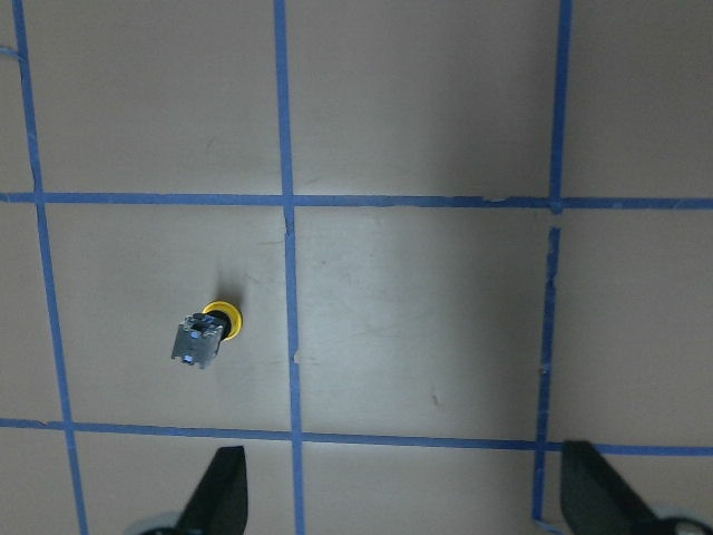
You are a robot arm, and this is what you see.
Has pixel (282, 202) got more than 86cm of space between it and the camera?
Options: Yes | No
No
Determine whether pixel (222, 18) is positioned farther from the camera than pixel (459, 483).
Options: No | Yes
No
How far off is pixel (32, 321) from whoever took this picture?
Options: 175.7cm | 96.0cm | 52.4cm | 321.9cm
52.4cm
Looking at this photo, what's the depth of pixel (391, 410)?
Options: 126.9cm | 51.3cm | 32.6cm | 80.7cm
51.3cm
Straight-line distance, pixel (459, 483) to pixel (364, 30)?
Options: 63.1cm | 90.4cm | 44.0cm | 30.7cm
44.0cm
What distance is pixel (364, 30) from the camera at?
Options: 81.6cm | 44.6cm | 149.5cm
44.6cm
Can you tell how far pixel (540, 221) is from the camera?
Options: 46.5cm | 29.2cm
46.5cm
